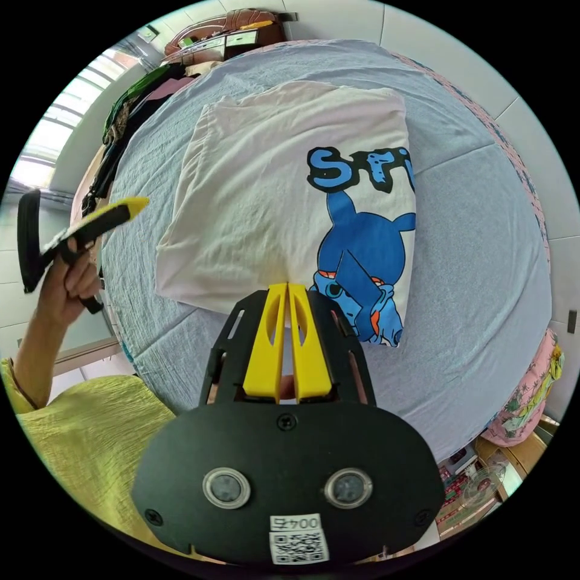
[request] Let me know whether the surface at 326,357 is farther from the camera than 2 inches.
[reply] Yes
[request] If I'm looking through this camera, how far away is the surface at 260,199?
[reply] About 0.177 meters
